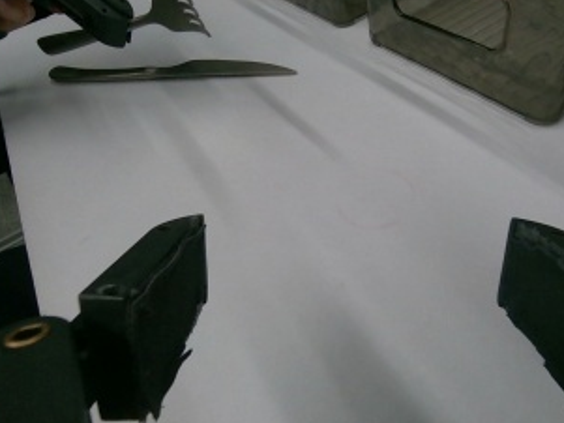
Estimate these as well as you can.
Query: What distance separates point (418,319) from the camera in meters? Answer in JSON.
Result: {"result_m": 0.160}
Query: Is point (103,124) in excess of 0.2 m from the lens? Answer in JSON.
Result: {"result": true}
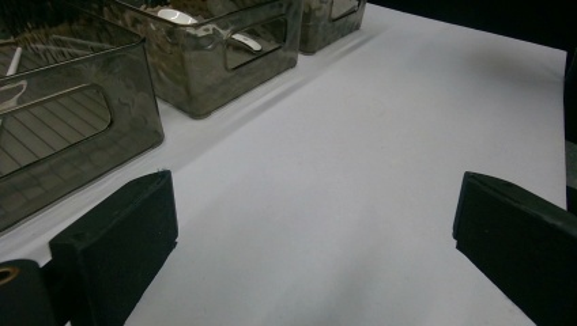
Query: What distance separates point (219,65) from the camera in meters? Answer in JSON.
Result: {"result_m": 0.235}
Query: Is point (561,292) in excess of 0.03 m from the lens? Answer in JSON.
Result: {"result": true}
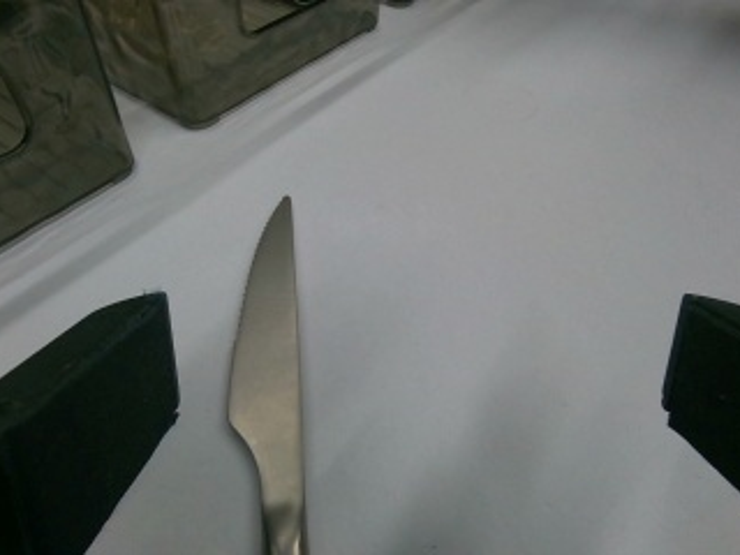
Query: What distance separates point (595,230) from the camera in meters? Answer in JSON.
Result: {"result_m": 0.209}
Query: Is point (422,526) in excess of 0.3 m from the lens? Answer in JSON.
Result: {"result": false}
